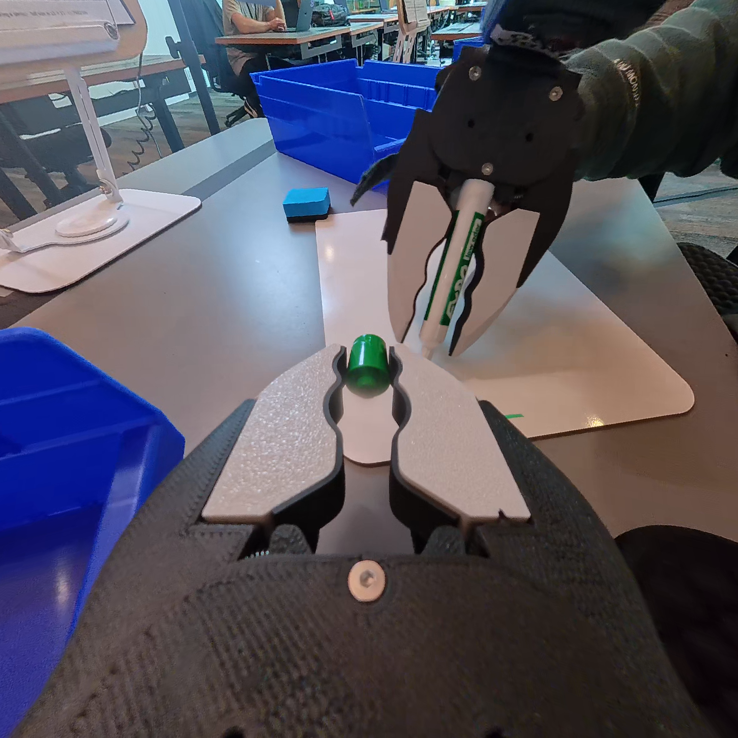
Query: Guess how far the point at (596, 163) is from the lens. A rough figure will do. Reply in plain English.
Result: The point at (596, 163) sits about 23 cm away.
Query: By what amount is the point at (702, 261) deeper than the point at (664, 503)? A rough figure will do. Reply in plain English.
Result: The gap is 15 cm.
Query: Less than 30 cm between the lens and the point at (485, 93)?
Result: yes
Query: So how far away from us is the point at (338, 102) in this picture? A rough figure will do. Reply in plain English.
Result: The point at (338, 102) sits about 38 cm away.
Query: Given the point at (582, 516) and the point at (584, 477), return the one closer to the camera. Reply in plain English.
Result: The point at (582, 516) sits closer.
